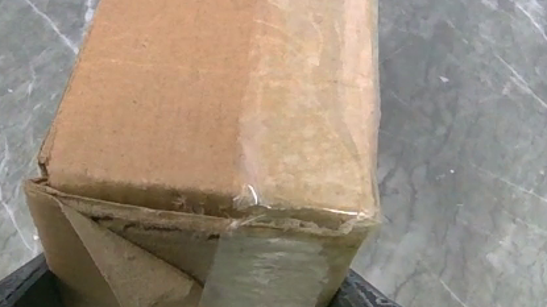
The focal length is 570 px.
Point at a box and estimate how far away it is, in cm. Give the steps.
Position in the image: (202, 198)
Edges: (38, 159), (374, 159)
Size in the image = 374 − 38 = 336 px
True size ≈ 6.0 cm
Depth = focal length × true size ÷ size in the image = 570 × 6.0 ÷ 336 = 10.2 cm
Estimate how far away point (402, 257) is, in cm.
30.3
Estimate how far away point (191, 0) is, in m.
0.123
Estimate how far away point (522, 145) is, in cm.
35.4
